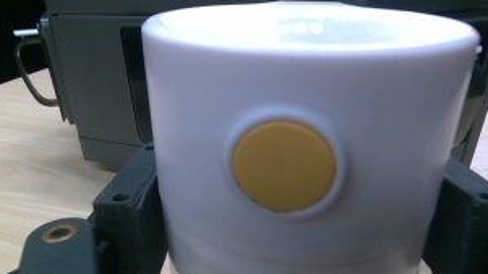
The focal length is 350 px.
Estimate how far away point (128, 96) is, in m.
0.247
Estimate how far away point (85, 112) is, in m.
0.272
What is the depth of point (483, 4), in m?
0.174
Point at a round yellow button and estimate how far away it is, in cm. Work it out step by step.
Pixel: (284, 166)
Opposite edges: (232, 166), (334, 166)
Span in the image = 334 - 232 = 102 px
Actual span ≈ 1.6 cm
Depth = focal length · actual span / span in the image = 350 · 1.6 / 102 = 5.5 cm
